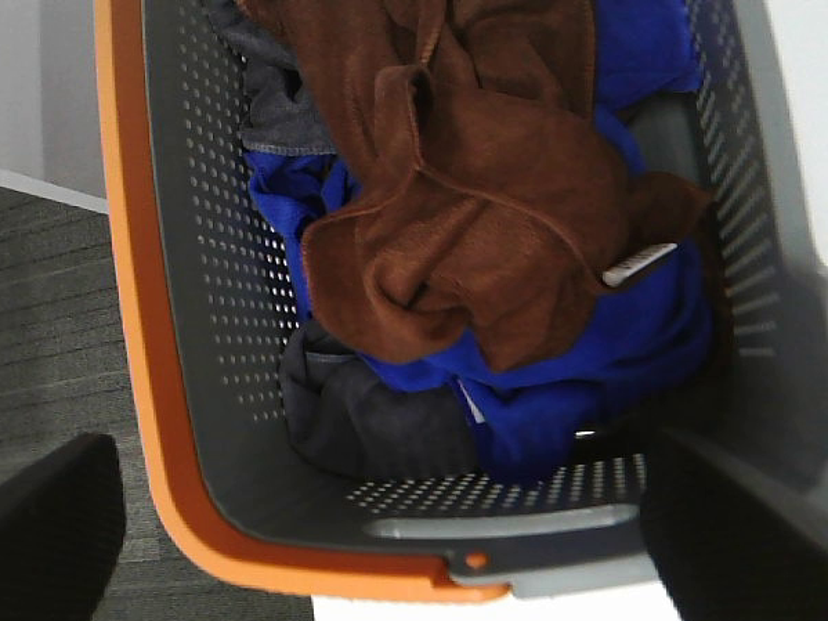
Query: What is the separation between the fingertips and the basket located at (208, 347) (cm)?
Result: 23.4 cm
